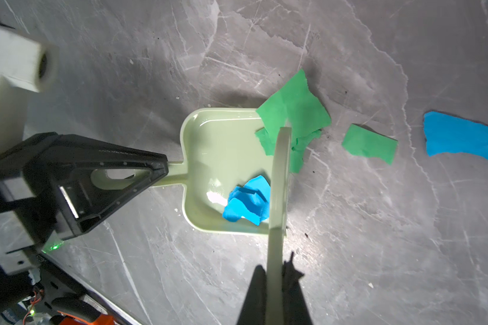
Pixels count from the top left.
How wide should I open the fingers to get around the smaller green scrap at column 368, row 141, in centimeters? Something like 2.4 cm.
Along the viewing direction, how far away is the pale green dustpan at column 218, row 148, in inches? The camera is 9.0 in from the pale green dustpan at column 218, row 148.
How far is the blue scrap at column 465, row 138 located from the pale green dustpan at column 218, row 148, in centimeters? Best guess: 23.7 cm.
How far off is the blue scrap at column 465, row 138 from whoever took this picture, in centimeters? Looks like 17.9 cm.
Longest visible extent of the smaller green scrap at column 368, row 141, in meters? Probably 0.049 m.
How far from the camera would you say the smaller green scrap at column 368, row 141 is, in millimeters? 195 mm from the camera.
